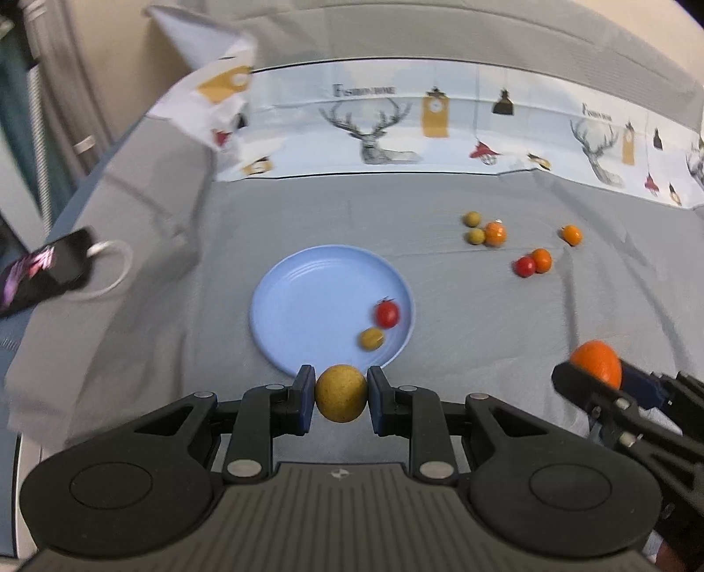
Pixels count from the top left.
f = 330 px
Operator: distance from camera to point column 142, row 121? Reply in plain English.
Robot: Point column 142, row 121 sits 0.392 m from the camera.
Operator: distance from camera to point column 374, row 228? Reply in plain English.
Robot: Point column 374, row 228 sits 0.504 m from the camera.
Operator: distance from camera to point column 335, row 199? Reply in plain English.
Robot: Point column 335, row 199 sits 0.544 m from the camera.
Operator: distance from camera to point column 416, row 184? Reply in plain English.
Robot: Point column 416, row 184 sits 0.566 m from the camera.
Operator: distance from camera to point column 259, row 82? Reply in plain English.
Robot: Point column 259, row 82 sits 0.554 m from the camera.
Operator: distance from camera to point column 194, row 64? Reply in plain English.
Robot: Point column 194, row 64 sits 0.483 m from the camera.
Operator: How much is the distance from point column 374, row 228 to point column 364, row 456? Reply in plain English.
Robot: The distance of point column 374, row 228 from point column 364, row 456 is about 0.335 m.
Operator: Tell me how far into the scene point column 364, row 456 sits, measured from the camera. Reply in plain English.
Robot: Along the camera's viewing axis, point column 364, row 456 is 0.314 m out.
